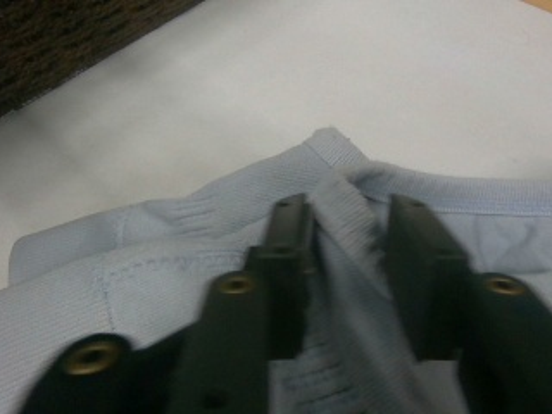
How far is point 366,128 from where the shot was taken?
222mm

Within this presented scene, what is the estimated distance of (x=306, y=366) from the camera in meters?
0.11

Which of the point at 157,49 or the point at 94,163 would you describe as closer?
the point at 94,163

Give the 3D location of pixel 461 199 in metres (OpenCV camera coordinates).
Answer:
(0.083, -0.003, 0.161)

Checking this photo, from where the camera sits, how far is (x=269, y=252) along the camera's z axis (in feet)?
0.26

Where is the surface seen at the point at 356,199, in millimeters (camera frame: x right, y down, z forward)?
(28, -3, 130)

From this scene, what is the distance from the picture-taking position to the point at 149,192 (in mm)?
212

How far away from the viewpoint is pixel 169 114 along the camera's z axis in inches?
9.47

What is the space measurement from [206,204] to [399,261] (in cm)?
10.0

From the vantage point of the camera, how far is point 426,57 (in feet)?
0.82

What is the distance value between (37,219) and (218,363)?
19.7 centimetres

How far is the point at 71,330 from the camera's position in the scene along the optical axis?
12.0 centimetres

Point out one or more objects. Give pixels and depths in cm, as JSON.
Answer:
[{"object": "garment", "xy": [159, 259], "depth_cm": 13.2}]

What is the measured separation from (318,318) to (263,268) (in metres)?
0.05

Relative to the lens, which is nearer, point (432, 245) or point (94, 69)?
point (432, 245)

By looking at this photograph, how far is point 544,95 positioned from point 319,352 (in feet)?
0.74

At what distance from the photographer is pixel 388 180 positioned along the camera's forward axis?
0.15 metres
